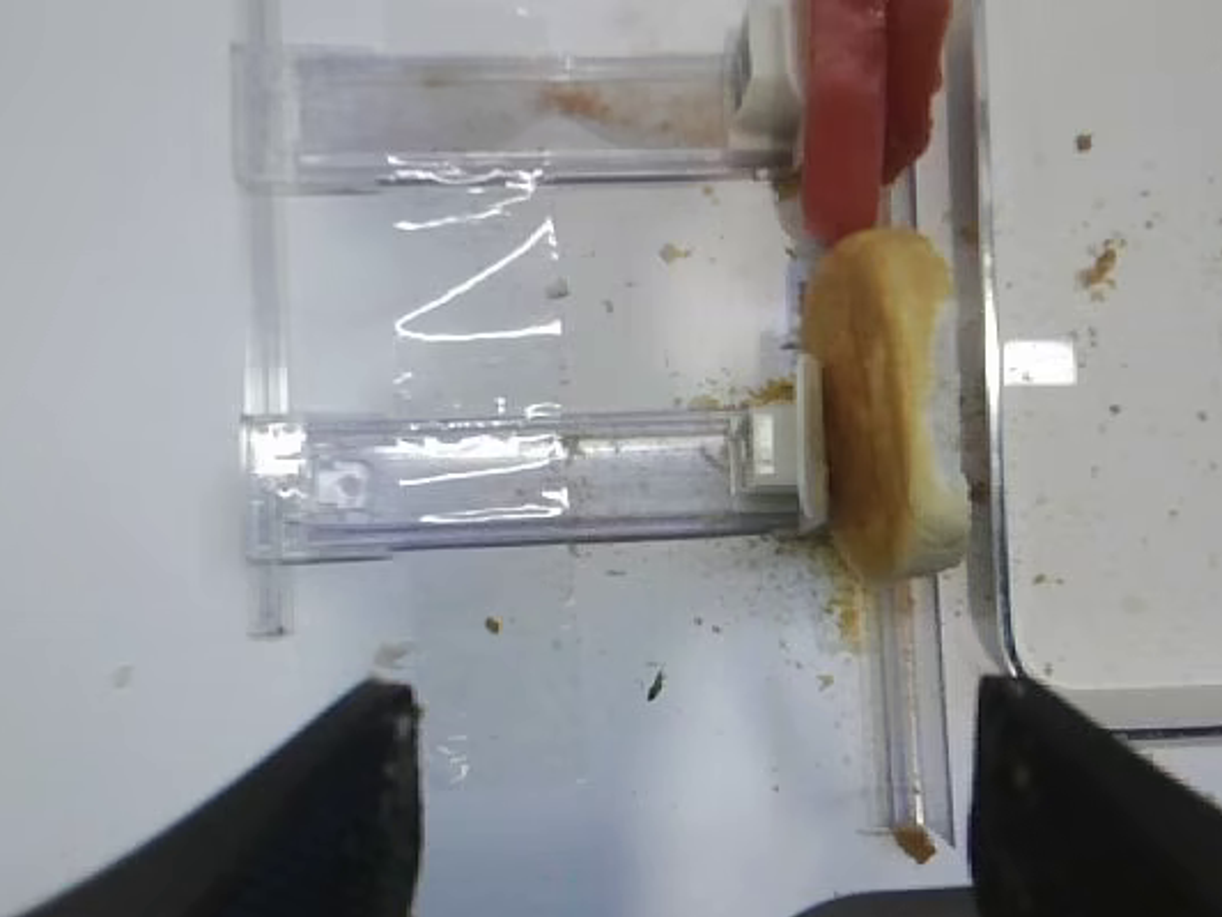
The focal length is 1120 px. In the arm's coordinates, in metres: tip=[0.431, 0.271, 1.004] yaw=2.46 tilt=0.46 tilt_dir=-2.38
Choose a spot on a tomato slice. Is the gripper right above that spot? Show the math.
Tomato slice: at (848, 44)
Going straight down, the gripper lands at: (645, 656)
Error right in the image ≈ 0.044 m
Error up in the image ≈ 0.140 m
Image right, in the arm's axes = (cos(yaw), sin(yaw)) = (cos(2.46), sin(2.46)) = (-0.777, 0.630)
Image up, in the arm's axes = (-sin(yaw), cos(yaw)) = (-0.630, -0.777)
Move = error right · image right + error up · image up = 0.044 · (-0.777, 0.630) + 0.140 · (-0.630, -0.777) = (-0.122, -0.081) m
Target = tip + move = (0.431, 0.271) + (-0.122, -0.081) = (0.309, 0.190) m
Distance to move = √((-0.122)² + (-0.081)²) = 0.146 m
Lined up (within 0.02 m)? 0.146 ≥ 0.02, so no
